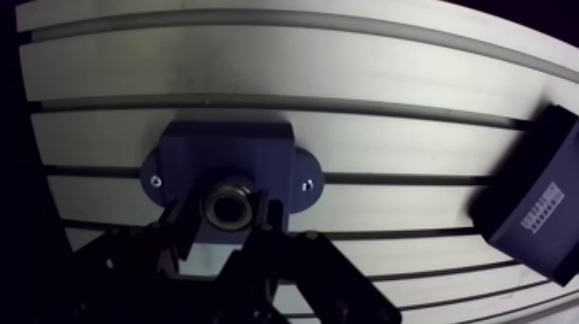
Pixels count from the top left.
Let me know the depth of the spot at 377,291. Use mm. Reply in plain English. The range from the camera to the spot at 377,291 is 97 millimeters.
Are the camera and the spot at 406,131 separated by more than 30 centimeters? no
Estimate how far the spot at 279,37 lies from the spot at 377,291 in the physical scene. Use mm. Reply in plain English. distance from the spot at 377,291 to the spot at 279,37 is roughly 141 millimeters
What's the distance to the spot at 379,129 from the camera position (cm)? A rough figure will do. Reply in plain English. The depth of the spot at 379,129 is 20 centimeters.
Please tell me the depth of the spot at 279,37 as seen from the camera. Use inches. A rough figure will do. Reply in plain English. The range from the camera to the spot at 279,37 is 7 inches.
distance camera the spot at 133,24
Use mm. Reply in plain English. The distance from the camera to the spot at 133,24 is 169 millimeters.
